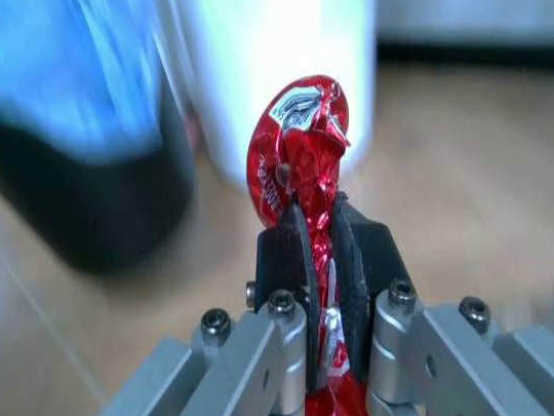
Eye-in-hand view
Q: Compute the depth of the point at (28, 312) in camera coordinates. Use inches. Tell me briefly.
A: 19.7 inches or so.
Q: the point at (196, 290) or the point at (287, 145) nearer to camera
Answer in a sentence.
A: Pretty sure it's the point at (287, 145).
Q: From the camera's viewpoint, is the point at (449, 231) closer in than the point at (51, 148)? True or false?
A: false
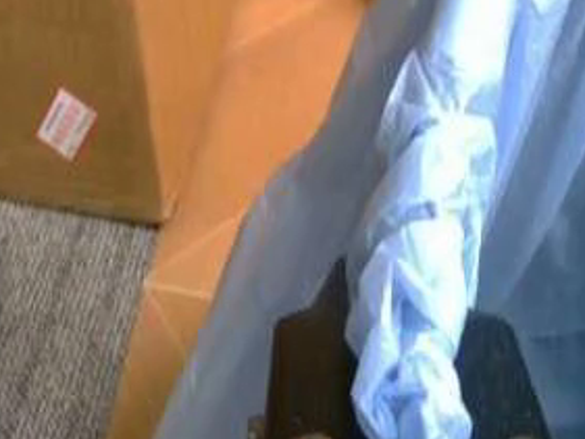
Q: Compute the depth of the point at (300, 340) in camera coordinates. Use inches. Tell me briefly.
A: 4.6 inches or so.
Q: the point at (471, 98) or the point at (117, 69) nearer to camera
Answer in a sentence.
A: Pretty sure it's the point at (471, 98).
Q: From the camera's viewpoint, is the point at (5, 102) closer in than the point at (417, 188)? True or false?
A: false
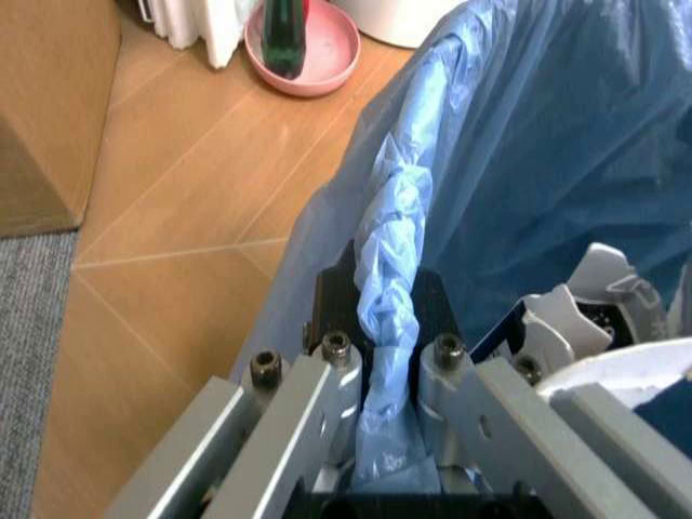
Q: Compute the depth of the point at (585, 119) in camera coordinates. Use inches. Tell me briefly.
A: 7.0 inches or so.
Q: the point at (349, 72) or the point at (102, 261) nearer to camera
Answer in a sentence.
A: Pretty sure it's the point at (102, 261).
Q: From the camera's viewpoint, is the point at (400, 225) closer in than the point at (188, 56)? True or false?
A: true
